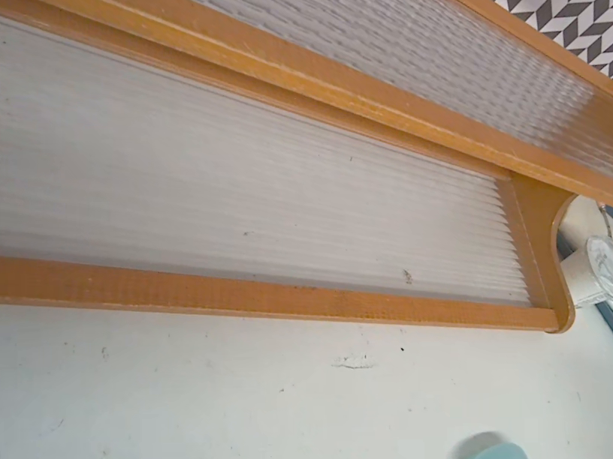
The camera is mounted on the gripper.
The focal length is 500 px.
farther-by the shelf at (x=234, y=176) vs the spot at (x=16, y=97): 0.052 m.
